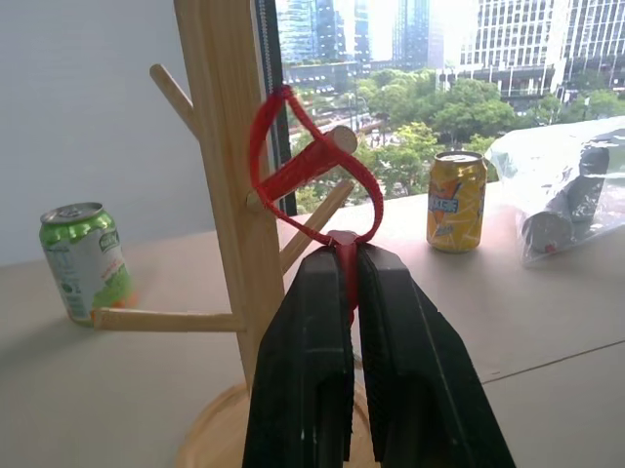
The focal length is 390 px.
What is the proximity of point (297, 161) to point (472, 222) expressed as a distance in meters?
0.384

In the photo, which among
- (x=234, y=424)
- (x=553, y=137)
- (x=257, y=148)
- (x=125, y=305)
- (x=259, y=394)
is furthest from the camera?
(x=553, y=137)

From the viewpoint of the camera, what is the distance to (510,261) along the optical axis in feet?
1.497

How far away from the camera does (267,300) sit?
0.176 metres

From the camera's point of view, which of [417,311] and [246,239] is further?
[246,239]

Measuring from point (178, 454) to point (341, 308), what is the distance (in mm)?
227

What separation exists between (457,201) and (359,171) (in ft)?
1.198

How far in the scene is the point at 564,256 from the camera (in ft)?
1.500

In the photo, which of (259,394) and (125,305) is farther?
(125,305)

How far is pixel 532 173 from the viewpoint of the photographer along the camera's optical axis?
0.490 metres

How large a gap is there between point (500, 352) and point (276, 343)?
297 mm

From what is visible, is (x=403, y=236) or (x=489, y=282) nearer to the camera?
(x=489, y=282)

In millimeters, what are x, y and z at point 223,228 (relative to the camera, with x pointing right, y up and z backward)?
(-39, 3, -165)

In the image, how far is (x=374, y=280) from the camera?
0.078 meters

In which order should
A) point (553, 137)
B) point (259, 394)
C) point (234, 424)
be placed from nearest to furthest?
point (259, 394)
point (234, 424)
point (553, 137)

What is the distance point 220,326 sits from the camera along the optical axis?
177 mm

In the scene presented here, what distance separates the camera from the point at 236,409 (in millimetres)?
254

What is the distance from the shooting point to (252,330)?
0.182m

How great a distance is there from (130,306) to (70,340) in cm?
6.1

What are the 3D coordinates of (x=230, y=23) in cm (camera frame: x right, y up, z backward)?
(-2.9, 7.4, -13.3)

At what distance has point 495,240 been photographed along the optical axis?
0.509 metres

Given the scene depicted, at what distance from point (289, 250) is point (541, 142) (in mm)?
452

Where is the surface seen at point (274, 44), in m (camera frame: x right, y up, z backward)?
(-0.074, 0.366, -0.728)
